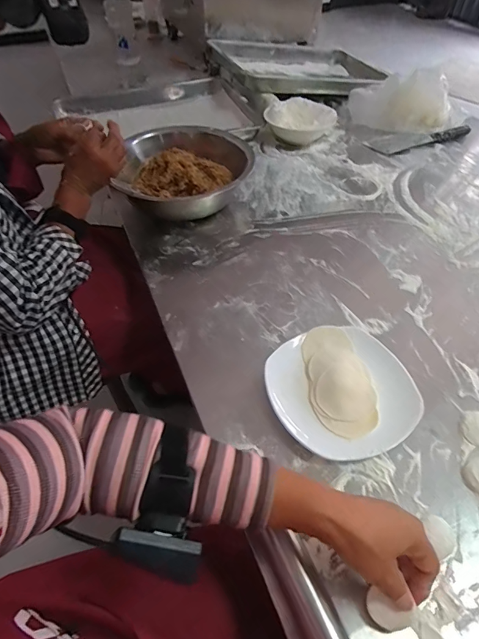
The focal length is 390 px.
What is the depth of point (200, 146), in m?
0.728
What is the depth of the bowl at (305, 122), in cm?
95.2
